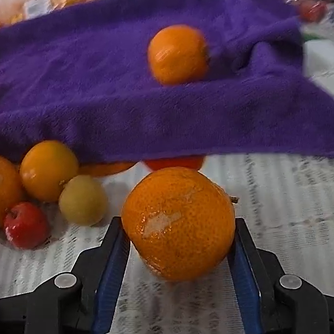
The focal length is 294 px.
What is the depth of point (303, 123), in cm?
14.8
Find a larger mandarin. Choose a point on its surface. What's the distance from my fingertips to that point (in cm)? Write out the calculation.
Where the fingertips would meet: pixel (180, 231), depth ≈ 12.9 cm
Larger mandarin: pixel (178, 222), depth ≈ 9.2 cm
Ahead = object depth − fingertip depth = 9.2 − 12.9 = -3.7 cm
Right of the fingertips ≈ -0.1 cm
Down from the fingertips ≈ -1.4 cm
Distance = √(ahead² + right² + down²) = √((-3.7)² + (-0.1)² + (-1.4)²) = 4.0 cm
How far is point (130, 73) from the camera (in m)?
0.23
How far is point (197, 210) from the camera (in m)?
0.10
